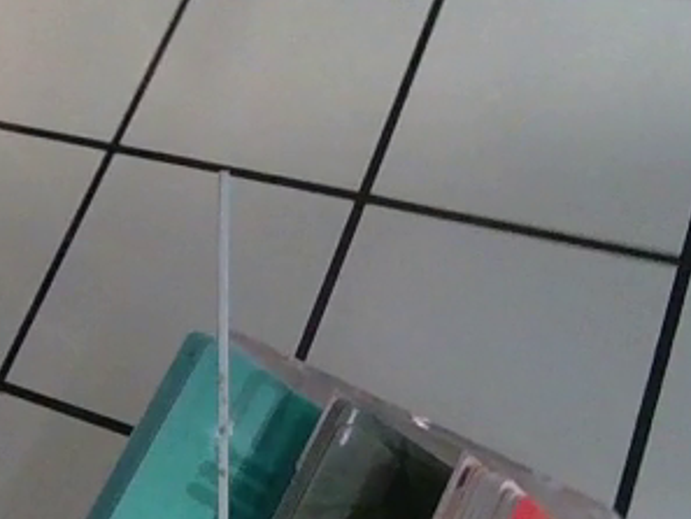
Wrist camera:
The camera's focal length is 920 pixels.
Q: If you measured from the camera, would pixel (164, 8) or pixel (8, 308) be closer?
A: pixel (8, 308)
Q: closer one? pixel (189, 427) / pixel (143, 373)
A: pixel (189, 427)
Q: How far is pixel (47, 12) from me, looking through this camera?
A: 38.4cm
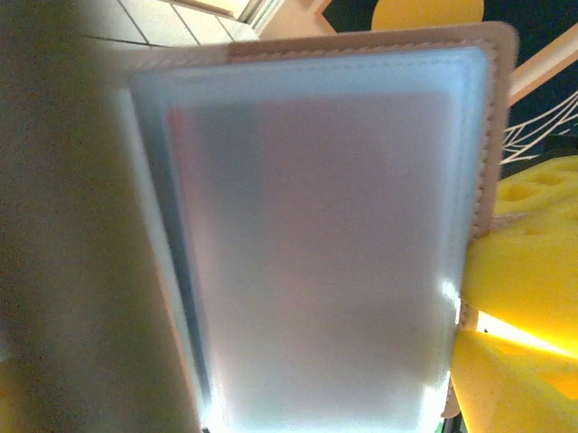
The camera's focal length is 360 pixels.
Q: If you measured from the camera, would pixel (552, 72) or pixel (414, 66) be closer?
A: pixel (414, 66)
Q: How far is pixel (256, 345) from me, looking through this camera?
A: 9.0cm
